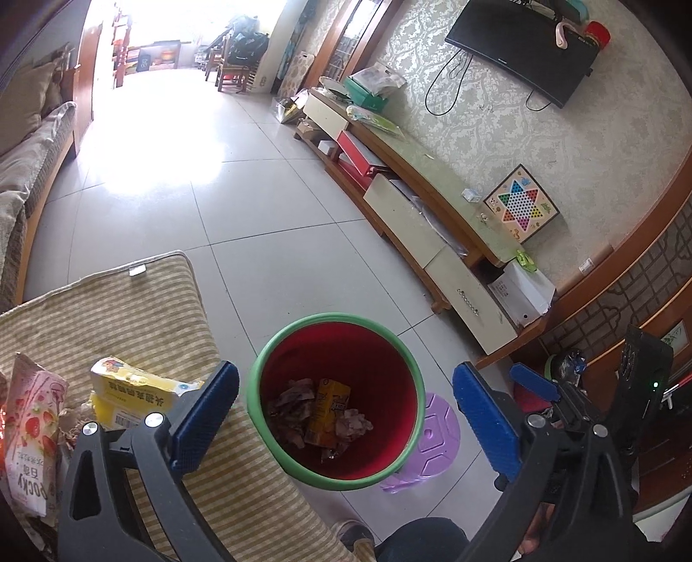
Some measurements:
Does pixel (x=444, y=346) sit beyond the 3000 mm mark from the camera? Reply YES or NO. NO.
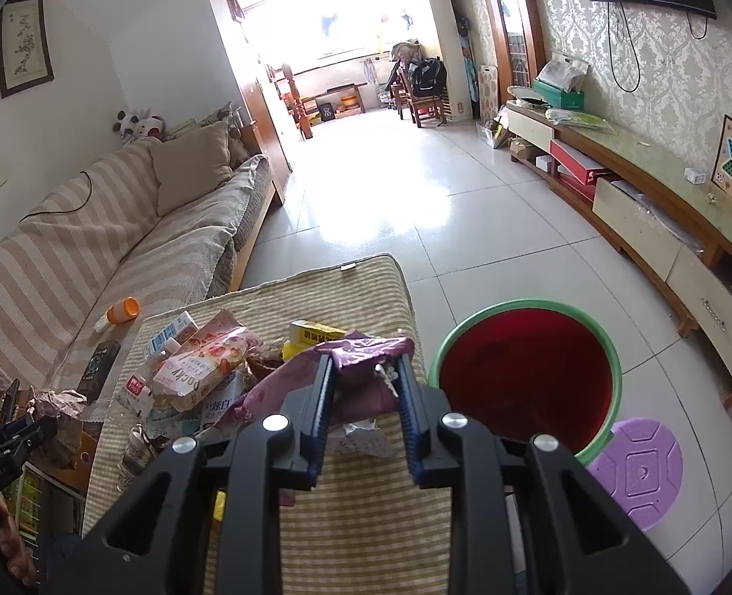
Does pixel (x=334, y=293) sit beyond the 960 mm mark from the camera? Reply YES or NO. NO.
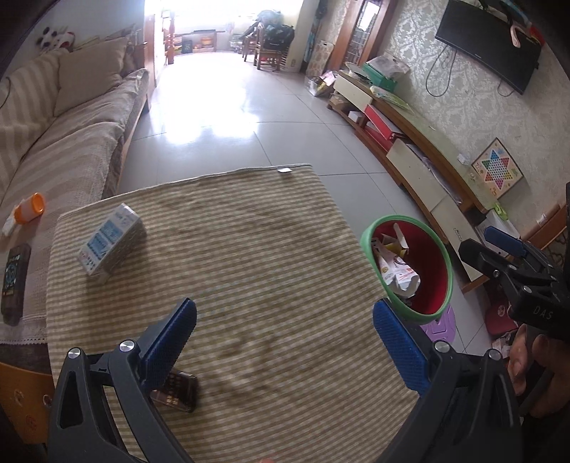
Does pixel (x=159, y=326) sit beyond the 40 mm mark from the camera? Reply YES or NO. YES.
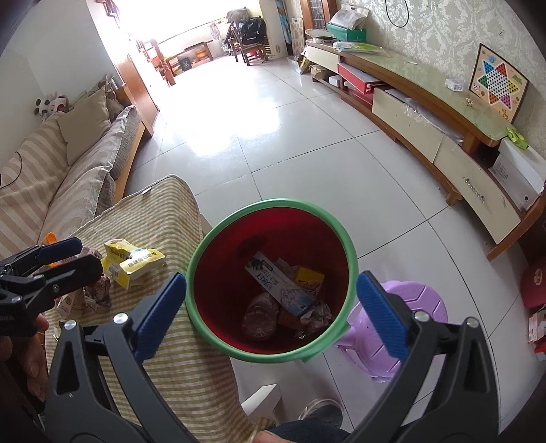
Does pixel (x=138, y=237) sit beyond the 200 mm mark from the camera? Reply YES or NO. YES.
